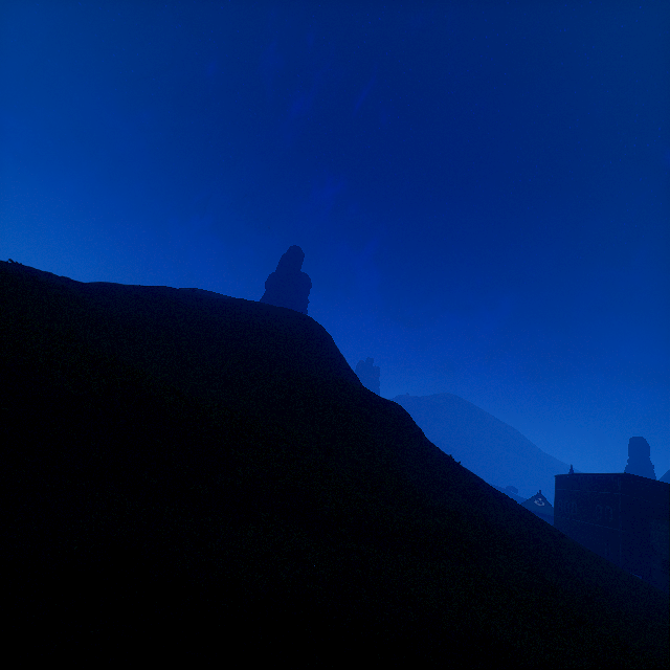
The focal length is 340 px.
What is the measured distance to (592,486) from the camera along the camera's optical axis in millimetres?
45625

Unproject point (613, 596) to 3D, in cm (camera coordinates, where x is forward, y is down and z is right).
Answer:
(2188, 1706, 1822)

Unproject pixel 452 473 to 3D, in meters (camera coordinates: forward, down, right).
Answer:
(31.41, 13.00, 11.04)

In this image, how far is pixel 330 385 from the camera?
29.4 m

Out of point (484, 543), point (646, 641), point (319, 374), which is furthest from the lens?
point (319, 374)

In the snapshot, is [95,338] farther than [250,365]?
No

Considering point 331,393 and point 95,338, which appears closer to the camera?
point 95,338

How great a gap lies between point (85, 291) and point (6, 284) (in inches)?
473

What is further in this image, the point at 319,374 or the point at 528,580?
the point at 319,374

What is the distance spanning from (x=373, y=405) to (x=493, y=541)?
12794 mm

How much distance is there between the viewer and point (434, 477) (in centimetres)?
2955

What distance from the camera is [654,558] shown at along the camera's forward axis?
118ft

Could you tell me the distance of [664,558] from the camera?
3488cm

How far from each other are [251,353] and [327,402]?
9280 millimetres

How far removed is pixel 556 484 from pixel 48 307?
2696 inches

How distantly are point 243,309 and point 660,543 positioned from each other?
53.8 metres

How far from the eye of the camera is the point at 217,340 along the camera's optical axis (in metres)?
30.0

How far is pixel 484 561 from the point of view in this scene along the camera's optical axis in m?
16.7

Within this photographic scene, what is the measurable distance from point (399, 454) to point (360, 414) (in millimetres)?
4706

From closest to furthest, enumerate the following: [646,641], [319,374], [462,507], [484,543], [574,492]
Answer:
1. [646,641]
2. [484,543]
3. [462,507]
4. [319,374]
5. [574,492]

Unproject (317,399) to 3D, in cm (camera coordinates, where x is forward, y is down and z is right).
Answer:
(2564, 493, -132)

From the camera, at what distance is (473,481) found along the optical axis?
107ft

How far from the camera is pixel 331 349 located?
1818 inches
